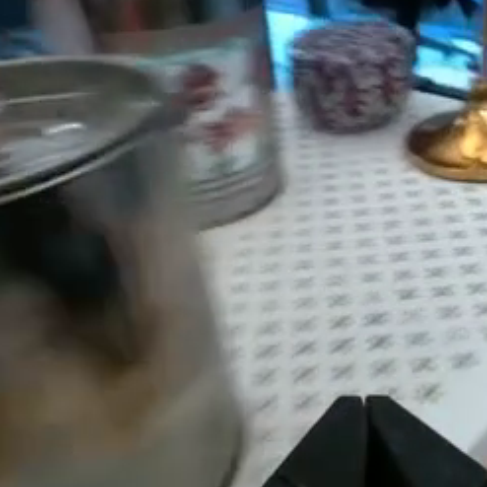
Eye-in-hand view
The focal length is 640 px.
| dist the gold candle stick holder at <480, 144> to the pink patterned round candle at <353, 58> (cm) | 7.0 |
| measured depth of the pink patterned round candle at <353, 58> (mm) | 287 |
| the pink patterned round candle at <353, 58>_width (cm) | 5.4 |
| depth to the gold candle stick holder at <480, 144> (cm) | 26.9 |
